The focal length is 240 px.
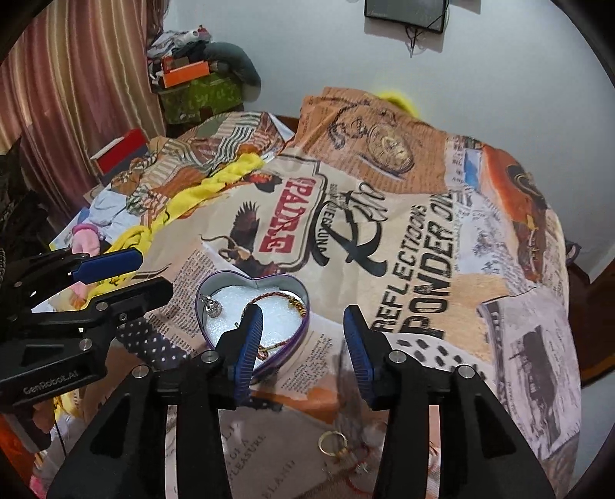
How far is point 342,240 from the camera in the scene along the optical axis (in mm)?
267

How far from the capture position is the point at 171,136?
143.3 cm

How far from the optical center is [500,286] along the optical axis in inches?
7.90

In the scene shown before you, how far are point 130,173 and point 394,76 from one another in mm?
1333

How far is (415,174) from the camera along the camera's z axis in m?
0.491

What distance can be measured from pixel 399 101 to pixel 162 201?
124.4cm

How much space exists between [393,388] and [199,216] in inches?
11.70

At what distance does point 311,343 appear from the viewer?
0.207 m

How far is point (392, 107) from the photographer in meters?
0.560

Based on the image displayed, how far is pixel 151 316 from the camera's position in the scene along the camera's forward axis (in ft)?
0.678

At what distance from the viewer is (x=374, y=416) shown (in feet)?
0.430

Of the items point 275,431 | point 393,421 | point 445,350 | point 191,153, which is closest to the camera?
point 393,421

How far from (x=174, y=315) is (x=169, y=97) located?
1.607m

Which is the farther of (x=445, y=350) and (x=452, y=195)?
(x=452, y=195)

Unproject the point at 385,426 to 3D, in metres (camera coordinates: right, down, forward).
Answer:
(0.056, 0.124, 0.126)

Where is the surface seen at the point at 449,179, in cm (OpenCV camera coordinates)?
(34.9, -17.2, 49.3)

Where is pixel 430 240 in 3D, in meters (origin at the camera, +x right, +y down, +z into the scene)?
(0.160, -0.012, 0.278)

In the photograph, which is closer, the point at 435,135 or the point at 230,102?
the point at 435,135

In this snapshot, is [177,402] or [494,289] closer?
[177,402]

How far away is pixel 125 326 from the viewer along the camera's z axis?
197 mm

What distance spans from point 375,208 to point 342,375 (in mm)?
257

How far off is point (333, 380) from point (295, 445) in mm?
57

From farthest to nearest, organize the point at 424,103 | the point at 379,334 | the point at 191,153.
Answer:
the point at 424,103
the point at 191,153
the point at 379,334
